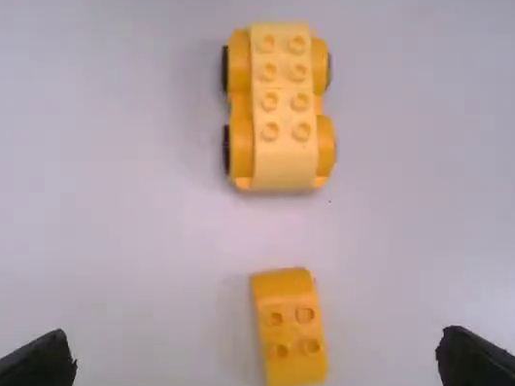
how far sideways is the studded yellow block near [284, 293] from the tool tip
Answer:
Right by 1.4 centimeters.
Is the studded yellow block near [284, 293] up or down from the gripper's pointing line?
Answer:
Down.
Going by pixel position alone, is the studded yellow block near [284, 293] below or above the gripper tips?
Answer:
Above.
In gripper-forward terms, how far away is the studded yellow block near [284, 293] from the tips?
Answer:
Roughly 8.6 centimeters.
